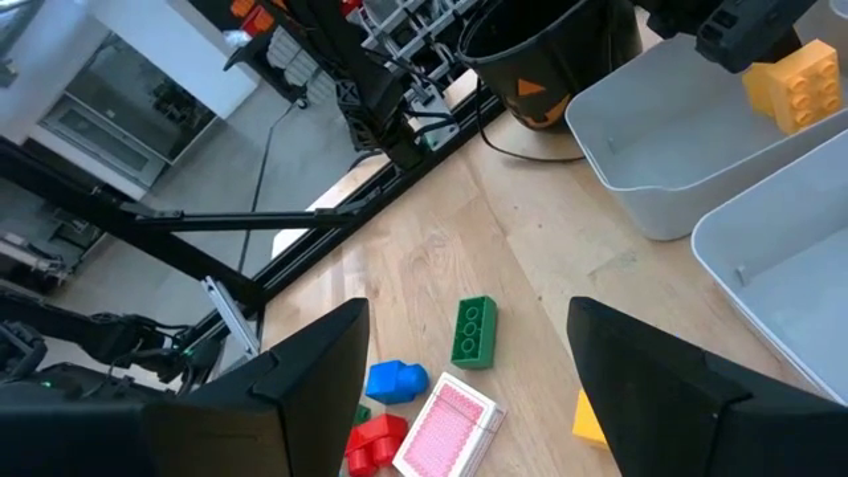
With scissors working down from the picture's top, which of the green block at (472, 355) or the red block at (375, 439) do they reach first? The green block.
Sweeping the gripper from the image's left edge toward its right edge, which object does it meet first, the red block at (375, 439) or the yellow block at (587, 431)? The red block.
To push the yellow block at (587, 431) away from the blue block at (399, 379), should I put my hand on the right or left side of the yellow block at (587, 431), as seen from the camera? Left.
